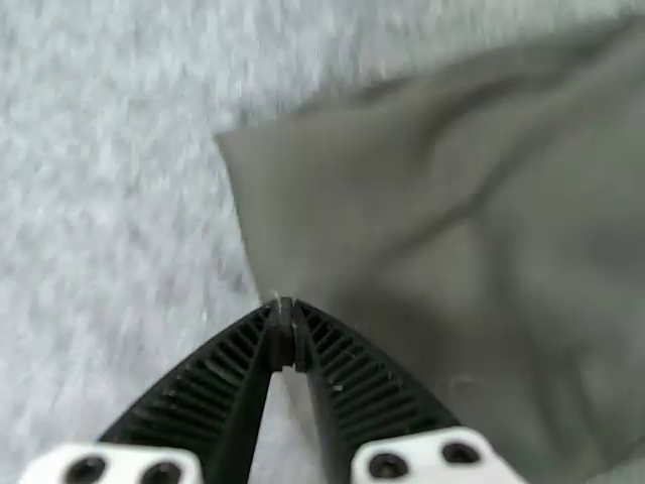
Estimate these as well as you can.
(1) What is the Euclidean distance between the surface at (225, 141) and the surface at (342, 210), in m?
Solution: 0.049
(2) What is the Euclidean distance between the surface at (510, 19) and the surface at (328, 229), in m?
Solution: 0.099
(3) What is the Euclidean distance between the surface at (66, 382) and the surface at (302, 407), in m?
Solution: 0.089
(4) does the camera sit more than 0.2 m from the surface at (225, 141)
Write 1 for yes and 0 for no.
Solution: 0
